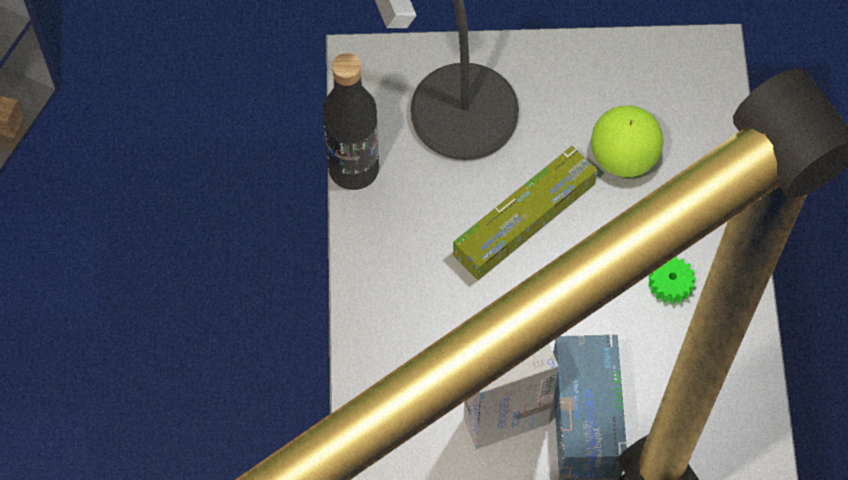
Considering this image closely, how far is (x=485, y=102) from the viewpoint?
7.180ft

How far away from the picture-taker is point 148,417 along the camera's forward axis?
2.808m

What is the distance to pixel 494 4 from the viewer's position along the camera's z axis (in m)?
3.129

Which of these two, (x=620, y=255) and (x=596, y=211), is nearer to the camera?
(x=620, y=255)

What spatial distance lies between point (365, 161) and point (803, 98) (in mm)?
927

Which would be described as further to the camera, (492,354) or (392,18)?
(392,18)

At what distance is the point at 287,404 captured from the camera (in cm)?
281.7

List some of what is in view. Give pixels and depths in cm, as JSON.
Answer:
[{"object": "gear", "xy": [672, 281], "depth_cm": 208.6}]

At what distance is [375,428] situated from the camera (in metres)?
1.270

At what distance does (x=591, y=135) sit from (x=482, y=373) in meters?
0.962

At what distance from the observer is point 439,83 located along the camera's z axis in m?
2.200

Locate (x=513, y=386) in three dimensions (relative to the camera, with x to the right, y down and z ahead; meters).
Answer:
(0.091, 0.149, 1.883)

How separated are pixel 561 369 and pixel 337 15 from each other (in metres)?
1.281

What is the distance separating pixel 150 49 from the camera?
3.091m

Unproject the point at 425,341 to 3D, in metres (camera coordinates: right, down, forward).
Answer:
(0.002, 0.114, 2.075)

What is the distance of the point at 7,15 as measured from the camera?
112.22 inches

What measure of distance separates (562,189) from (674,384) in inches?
20.24
